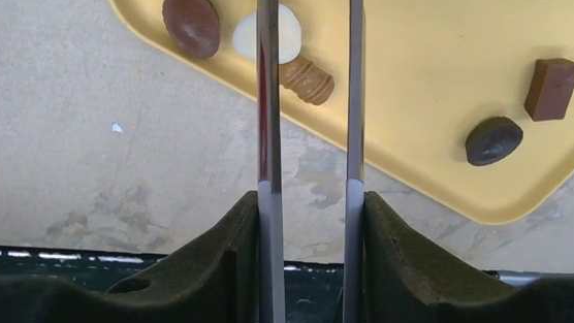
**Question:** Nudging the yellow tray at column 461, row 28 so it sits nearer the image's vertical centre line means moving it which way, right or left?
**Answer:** left

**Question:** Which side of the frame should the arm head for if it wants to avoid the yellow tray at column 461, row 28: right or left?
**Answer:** left

